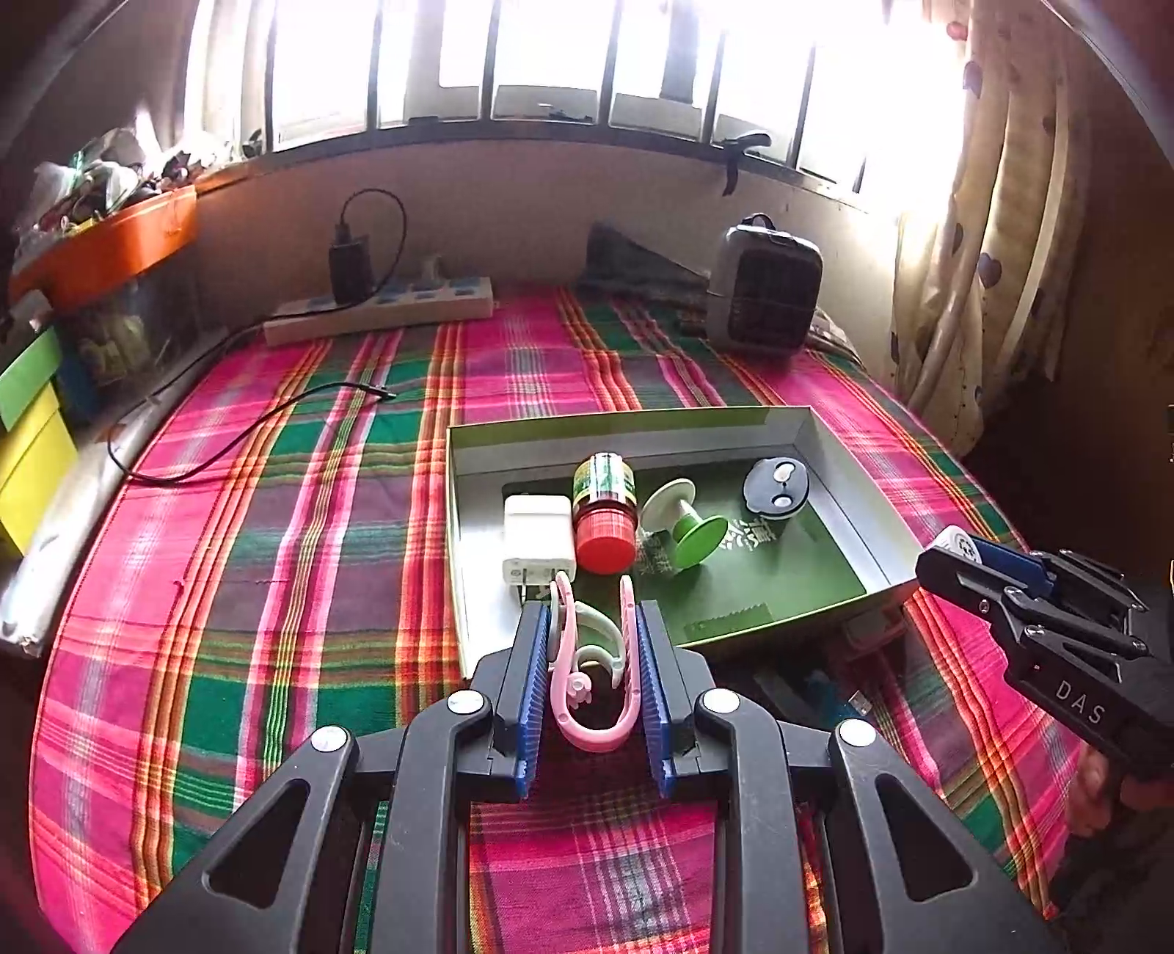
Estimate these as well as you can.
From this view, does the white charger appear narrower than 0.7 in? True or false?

false

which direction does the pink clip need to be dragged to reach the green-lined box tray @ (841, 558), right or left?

right

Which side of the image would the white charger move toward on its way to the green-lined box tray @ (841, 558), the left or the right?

right

